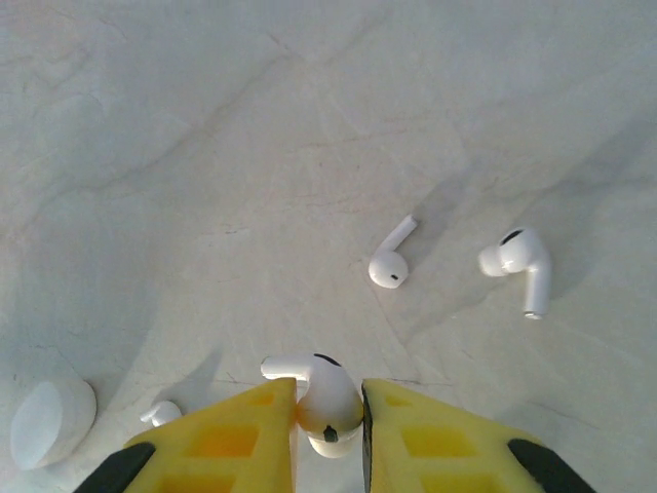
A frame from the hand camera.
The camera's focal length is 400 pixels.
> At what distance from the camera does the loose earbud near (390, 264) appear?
Roughly 16.9 cm.
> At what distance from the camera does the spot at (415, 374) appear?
Roughly 16.6 cm.
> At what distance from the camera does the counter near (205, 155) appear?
Roughly 24.6 cm.
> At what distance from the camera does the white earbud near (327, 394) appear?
Roughly 8.5 cm.
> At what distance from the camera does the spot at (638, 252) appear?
Roughly 13.8 cm.
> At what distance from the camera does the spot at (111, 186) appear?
Roughly 28.7 cm.
